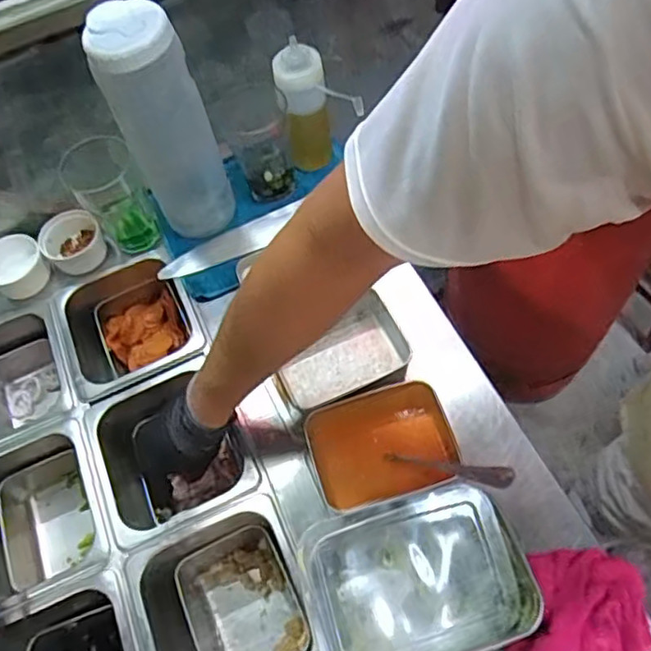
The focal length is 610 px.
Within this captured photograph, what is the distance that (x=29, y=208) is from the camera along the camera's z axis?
0.778 metres

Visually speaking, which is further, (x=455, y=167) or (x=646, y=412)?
(x=646, y=412)

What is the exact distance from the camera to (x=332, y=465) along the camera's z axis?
59.7 cm

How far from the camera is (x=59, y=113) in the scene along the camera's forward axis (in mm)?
883

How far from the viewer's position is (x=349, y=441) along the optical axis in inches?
23.90

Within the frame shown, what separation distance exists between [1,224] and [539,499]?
0.714 meters

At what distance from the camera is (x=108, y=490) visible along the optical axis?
25.57 inches

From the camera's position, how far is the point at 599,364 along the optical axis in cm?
156.9

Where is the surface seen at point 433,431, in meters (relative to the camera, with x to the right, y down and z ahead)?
(0.110, 0.107, 0.624)

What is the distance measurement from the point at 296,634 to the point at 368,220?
18.47 inches

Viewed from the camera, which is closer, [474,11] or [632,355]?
[474,11]

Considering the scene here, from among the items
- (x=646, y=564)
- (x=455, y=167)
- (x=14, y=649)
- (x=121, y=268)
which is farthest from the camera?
(x=646, y=564)

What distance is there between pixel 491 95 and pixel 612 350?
1.476m

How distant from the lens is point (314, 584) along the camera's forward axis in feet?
1.680

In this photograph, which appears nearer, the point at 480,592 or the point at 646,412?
the point at 480,592

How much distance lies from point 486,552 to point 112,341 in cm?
51.1

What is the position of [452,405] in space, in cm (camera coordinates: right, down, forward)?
(13.3, 8.4, 64.6)

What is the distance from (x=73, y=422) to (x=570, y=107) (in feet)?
2.041

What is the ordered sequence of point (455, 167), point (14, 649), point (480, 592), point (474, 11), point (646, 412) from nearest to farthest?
point (474, 11)
point (455, 167)
point (480, 592)
point (14, 649)
point (646, 412)

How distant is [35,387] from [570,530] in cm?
67.1

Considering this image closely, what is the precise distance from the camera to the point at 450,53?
0.278m

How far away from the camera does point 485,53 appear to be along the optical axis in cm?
25.3

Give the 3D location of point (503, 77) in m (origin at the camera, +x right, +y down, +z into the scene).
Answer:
(0.072, -0.101, 0.249)
